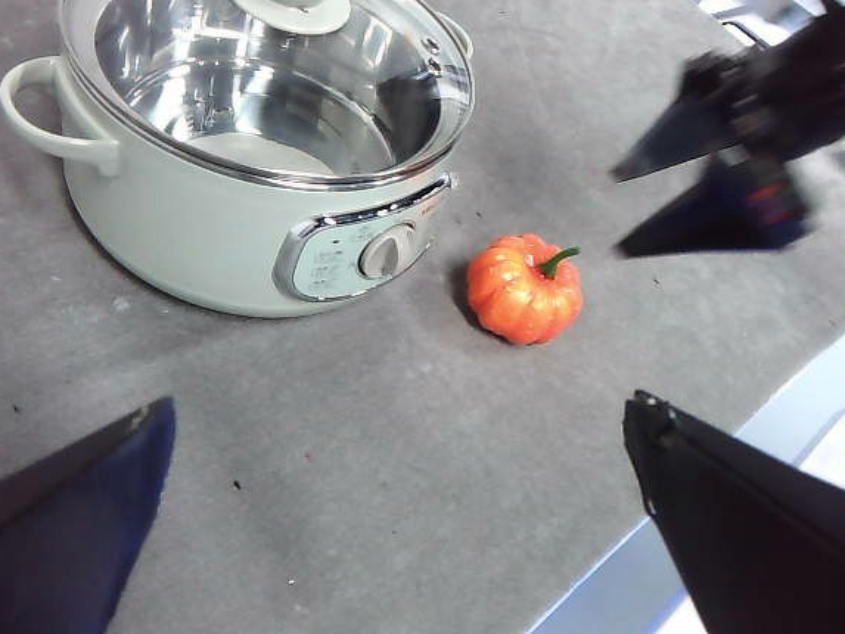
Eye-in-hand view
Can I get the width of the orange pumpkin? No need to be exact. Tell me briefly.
Around 3in, I'd say.
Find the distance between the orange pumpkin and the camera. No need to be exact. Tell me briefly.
The depth is 18in.
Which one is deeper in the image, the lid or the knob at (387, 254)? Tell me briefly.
I think the lid.
